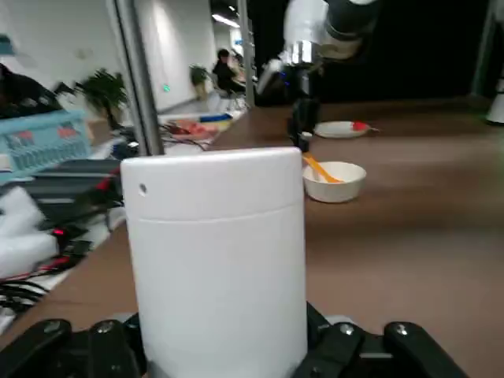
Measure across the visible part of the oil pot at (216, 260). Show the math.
Actual size ≈ 5.3 cm
Edge pixels: (133, 272), (304, 260)
Apparent size = sqrt((304 - 133)^2 + (272 - 260)^2) = 171 px
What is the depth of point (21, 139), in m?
0.88
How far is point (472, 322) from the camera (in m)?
0.30
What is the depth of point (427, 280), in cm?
36.3
